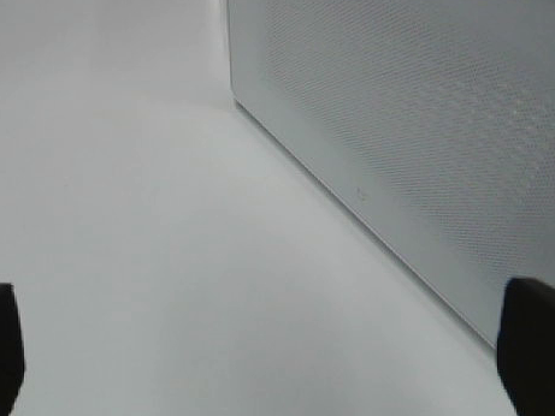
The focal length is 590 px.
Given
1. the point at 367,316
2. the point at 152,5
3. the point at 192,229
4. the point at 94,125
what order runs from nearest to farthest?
the point at 367,316 → the point at 192,229 → the point at 94,125 → the point at 152,5

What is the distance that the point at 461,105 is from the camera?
0.30m

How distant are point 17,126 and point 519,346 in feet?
1.63

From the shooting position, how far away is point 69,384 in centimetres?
37.3

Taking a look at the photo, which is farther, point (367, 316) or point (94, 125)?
point (94, 125)

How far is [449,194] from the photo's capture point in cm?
34.6

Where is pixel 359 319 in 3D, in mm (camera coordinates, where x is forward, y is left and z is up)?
(400, -54, -73)

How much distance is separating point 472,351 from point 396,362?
0.160ft

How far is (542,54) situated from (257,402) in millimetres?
247

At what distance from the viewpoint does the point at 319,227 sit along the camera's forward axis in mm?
446

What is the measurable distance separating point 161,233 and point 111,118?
0.14 m

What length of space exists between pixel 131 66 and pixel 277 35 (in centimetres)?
20.6

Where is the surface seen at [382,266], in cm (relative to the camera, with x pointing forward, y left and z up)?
(42.5, -7.4, -4.1)

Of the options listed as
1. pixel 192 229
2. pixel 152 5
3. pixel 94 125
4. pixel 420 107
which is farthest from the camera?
pixel 152 5

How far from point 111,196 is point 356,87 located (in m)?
0.22

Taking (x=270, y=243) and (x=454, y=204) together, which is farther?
(x=270, y=243)

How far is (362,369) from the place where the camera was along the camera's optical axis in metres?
0.38

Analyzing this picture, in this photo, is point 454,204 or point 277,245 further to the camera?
point 277,245

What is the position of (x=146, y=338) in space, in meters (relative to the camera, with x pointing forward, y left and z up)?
(0.391, 0.085, -0.084)

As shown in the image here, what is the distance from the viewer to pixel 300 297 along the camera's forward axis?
410 millimetres

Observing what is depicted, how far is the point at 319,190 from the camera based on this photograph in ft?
1.54

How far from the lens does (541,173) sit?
0.934 ft

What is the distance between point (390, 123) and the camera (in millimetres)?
360
